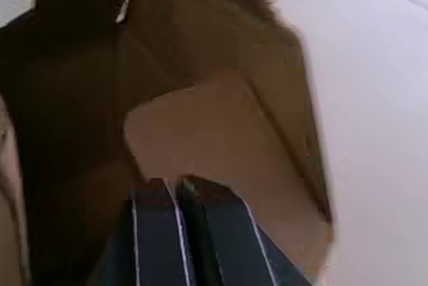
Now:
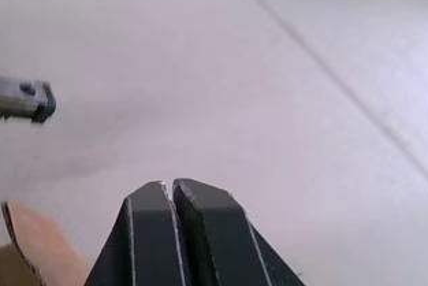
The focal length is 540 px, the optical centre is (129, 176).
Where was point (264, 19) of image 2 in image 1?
out of view
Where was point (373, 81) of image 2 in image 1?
out of view
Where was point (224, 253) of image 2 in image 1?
on the gripper
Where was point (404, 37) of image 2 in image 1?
out of view
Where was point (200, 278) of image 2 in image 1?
on the gripper
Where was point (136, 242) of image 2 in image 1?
on the gripper
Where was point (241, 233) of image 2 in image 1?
on the gripper
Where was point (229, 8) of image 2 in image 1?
out of view
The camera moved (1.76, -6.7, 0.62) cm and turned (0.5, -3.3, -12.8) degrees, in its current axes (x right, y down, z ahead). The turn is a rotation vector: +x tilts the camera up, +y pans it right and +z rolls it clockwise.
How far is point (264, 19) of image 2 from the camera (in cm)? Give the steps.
Same point in image 1: out of view, so can't triangulate
Estimated depth ≈ 36.8 cm
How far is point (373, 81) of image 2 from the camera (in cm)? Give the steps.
Same point in image 1: out of view, so can't triangulate
Estimated depth ≈ 32.7 cm
